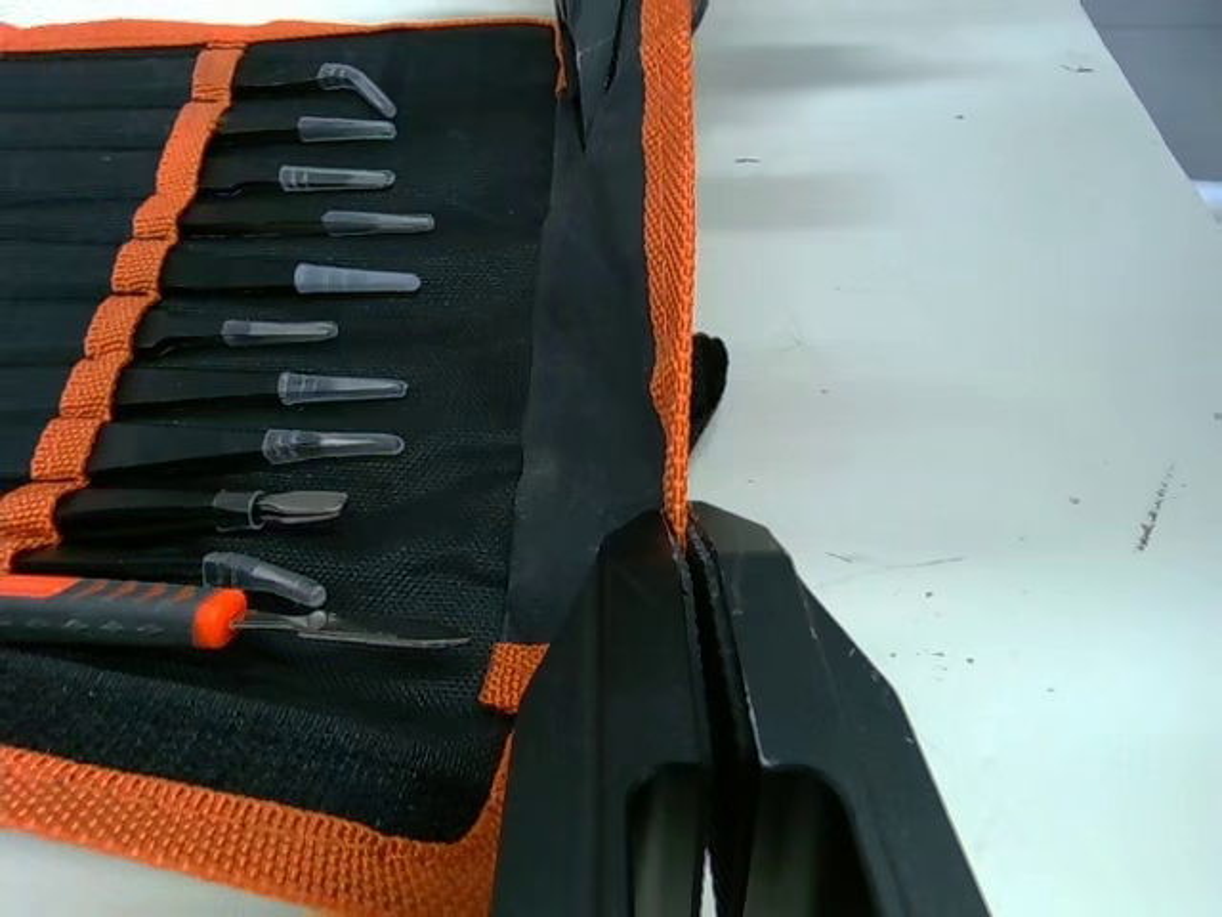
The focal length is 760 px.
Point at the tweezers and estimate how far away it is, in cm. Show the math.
Position in the image: (287, 337)
Edges: (136, 332), (337, 332)
Apparent size = 337 − 136 = 201 px
Actual size ≈ 4.1 cm
Depth = focal length × actual size ÷ apparent size = 760 × 4.1 ÷ 201 = 15.5 cm
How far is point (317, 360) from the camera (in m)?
0.146
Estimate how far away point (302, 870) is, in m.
0.090
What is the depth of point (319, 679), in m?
0.109
